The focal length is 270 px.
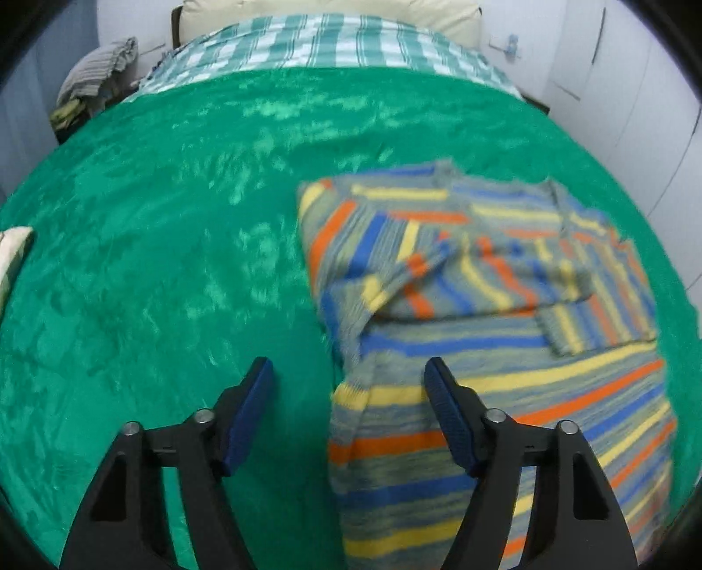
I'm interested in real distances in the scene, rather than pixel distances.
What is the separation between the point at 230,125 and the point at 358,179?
233 mm

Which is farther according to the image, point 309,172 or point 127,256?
point 309,172

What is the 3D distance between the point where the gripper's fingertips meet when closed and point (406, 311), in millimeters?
47

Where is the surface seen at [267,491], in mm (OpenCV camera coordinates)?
(-39, 99, 104)

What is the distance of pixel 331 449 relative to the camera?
4.41 inches

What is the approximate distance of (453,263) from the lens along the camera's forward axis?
0.179 m

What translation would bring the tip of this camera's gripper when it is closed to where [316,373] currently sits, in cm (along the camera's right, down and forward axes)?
(-1.6, 0.9, 1.0)

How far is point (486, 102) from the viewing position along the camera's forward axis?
1.635 feet

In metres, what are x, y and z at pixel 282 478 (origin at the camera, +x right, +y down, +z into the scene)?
(-0.032, 0.092, 0.109)

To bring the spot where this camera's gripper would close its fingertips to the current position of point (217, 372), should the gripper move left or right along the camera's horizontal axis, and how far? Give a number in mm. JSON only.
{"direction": "left", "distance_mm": 72}

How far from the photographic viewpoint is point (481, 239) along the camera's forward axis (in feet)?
0.657

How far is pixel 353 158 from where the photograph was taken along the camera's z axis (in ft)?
0.843

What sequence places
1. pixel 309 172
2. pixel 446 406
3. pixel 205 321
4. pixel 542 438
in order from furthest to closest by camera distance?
1. pixel 309 172
2. pixel 205 321
3. pixel 446 406
4. pixel 542 438

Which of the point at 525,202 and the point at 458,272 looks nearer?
the point at 458,272

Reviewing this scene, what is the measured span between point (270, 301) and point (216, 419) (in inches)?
3.80

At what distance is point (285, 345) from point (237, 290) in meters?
0.050

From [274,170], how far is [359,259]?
147mm

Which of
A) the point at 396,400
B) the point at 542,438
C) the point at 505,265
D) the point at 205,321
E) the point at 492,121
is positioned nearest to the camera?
the point at 542,438

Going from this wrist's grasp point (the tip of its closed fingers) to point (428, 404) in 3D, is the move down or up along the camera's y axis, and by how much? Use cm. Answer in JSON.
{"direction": "down", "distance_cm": 2.4}

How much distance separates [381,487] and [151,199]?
0.304 metres

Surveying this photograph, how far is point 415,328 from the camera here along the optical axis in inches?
5.97

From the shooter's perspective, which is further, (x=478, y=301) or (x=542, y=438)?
(x=478, y=301)

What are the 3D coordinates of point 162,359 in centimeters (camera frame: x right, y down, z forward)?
(-11.2, 4.1, 13.4)

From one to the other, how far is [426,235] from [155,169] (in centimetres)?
31.7

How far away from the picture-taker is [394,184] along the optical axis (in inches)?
9.13

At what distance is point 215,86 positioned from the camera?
480 millimetres

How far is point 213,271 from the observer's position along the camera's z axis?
17.1cm
